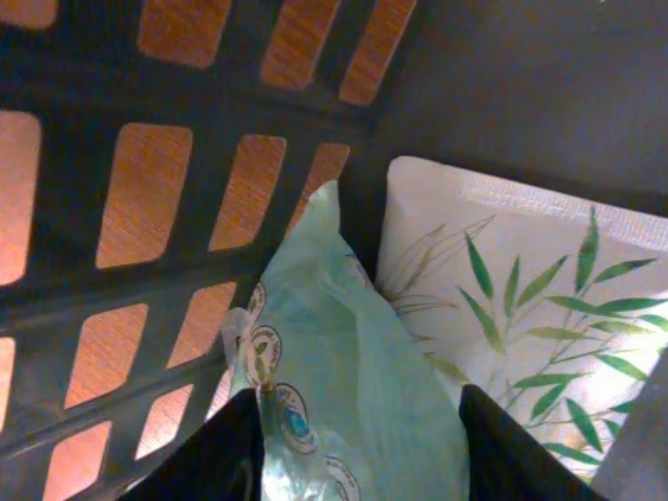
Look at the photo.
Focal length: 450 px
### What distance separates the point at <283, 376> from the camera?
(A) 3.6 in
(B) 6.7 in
A

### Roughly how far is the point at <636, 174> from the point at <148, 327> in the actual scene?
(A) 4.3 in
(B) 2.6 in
A

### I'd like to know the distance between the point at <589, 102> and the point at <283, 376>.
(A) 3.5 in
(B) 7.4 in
A

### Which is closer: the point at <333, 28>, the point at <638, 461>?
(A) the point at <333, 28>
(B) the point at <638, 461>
A

